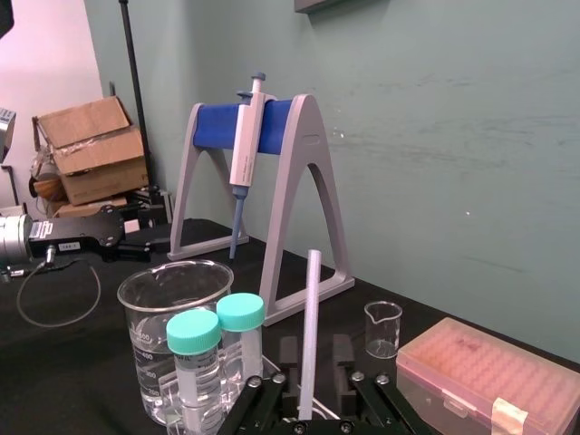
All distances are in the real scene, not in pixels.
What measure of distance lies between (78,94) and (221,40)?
1579 millimetres

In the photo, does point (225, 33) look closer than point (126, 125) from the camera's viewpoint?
Yes

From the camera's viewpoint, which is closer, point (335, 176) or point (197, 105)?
point (197, 105)

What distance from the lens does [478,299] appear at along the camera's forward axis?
2.273 ft

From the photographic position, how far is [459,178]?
66.7cm

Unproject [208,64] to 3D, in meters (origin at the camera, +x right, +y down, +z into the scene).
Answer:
(-0.296, -0.555, 1.242)

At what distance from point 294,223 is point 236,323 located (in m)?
0.83

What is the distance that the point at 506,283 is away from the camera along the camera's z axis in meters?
0.65

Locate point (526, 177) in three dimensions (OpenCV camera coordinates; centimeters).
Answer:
(38.3, -7.6, 58.4)

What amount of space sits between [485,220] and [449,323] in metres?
0.38

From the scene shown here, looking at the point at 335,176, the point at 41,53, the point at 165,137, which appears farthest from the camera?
the point at 41,53

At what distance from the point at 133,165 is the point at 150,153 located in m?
0.13

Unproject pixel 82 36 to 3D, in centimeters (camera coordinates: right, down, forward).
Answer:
(-129.3, -114.6, 216.9)

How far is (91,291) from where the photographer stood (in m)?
0.54

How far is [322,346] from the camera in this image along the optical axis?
0.40 m

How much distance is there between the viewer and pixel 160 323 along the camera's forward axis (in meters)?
0.26

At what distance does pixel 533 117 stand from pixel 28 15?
2.57 metres

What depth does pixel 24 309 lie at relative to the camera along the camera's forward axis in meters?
0.50

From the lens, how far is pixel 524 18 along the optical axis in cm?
53.9

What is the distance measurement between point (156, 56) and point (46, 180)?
970 millimetres

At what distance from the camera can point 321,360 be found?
0.38 metres

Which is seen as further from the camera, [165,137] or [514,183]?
[165,137]

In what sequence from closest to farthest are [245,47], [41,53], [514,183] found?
[514,183]
[245,47]
[41,53]
